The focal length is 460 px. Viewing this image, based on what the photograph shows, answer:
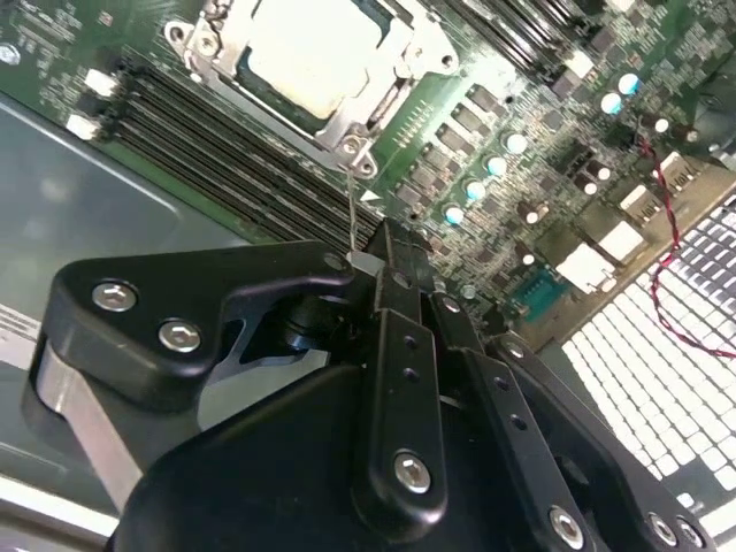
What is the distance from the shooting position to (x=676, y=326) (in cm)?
16.9

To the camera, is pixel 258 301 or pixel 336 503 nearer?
pixel 336 503

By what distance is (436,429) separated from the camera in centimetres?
7.2

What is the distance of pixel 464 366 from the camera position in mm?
97

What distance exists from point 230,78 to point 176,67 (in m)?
0.024

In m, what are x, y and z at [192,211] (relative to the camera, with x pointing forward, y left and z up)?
(0.214, 0.082, 0.030)

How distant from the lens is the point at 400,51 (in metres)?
0.179

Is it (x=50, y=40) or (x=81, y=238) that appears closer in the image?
(x=50, y=40)

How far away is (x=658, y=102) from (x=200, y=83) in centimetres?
19.6

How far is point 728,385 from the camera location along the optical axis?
0.144 metres

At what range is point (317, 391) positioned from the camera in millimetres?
78

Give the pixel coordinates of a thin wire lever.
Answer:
(351, 207)

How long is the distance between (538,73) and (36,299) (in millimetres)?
277

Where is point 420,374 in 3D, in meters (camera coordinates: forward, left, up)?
(0.083, -0.010, -0.018)

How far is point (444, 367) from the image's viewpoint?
0.104m

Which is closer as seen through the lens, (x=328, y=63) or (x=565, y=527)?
(x=565, y=527)

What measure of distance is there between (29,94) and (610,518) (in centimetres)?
24.7

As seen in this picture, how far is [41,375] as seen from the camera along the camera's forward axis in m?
0.073
